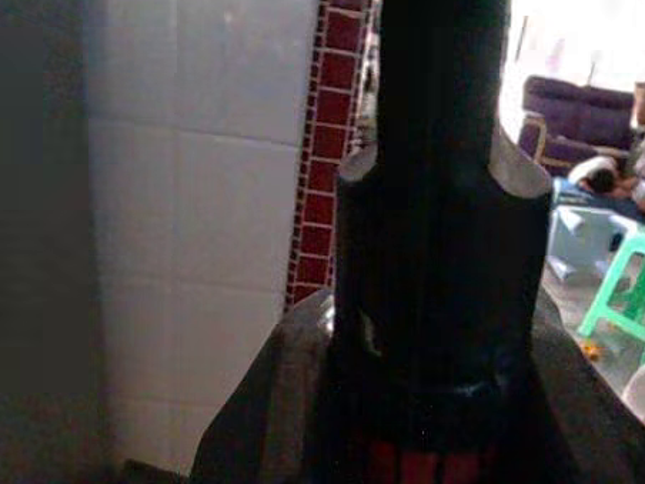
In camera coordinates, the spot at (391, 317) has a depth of 6.0 cm.
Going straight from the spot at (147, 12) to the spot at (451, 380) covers 75.8 cm.
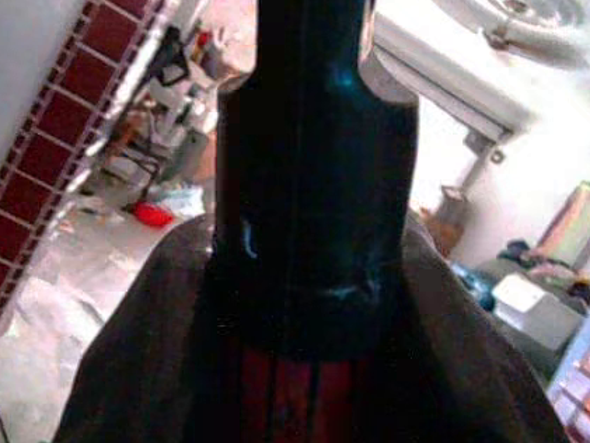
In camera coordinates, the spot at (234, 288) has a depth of 6.7 cm.
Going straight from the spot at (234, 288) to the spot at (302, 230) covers 1.2 cm.
